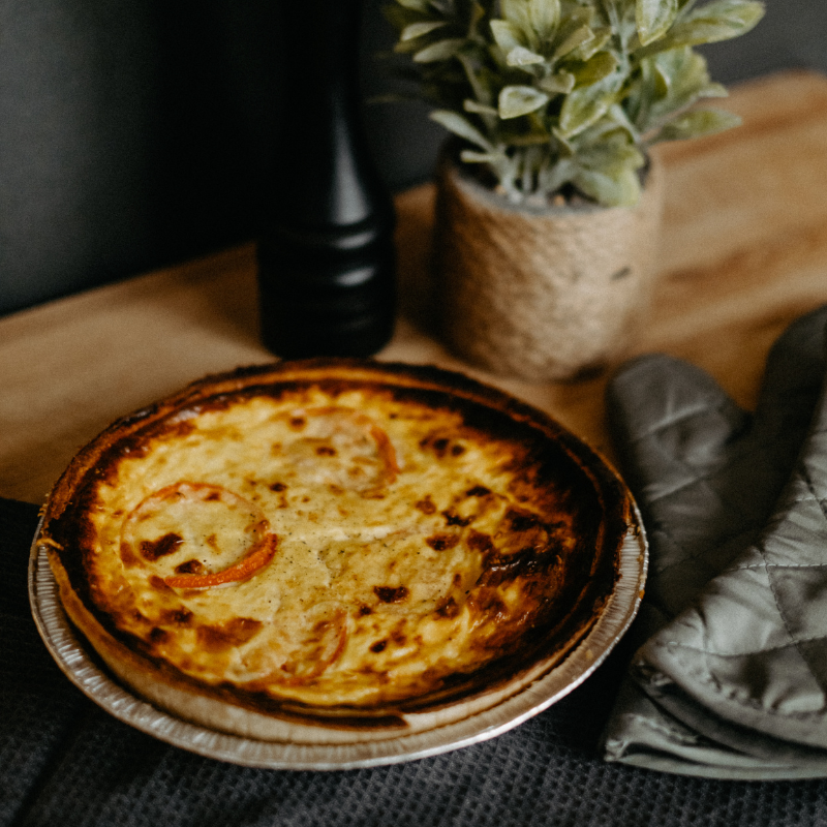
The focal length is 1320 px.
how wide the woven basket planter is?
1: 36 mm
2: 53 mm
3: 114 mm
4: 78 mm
3
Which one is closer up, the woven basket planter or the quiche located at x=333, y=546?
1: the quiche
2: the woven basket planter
1
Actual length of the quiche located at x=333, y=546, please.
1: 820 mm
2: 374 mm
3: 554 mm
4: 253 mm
4
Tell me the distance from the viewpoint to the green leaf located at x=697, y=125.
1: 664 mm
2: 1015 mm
1
